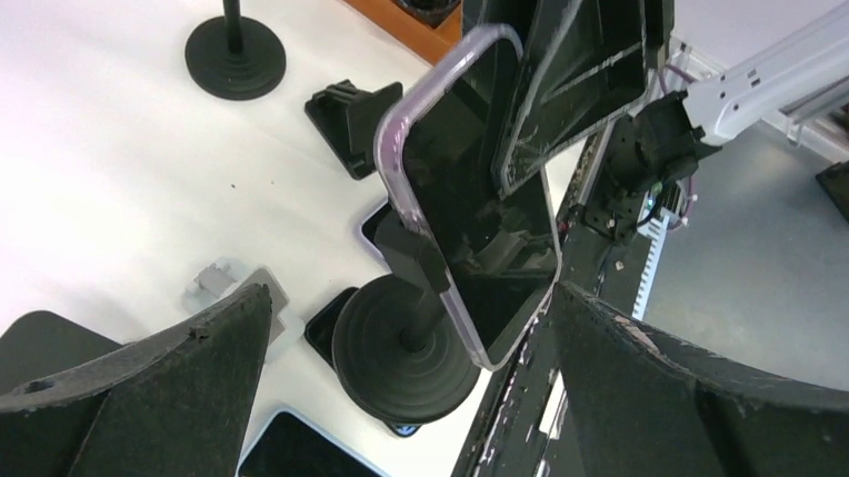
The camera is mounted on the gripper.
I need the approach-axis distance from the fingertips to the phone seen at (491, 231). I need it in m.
I'd say 0.042 meters.
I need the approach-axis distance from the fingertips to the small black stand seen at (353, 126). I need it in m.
I'd say 0.313 meters.
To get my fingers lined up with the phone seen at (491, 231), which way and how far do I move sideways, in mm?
Maybe 33 millimeters right.
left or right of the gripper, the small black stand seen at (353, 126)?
Left, I think.
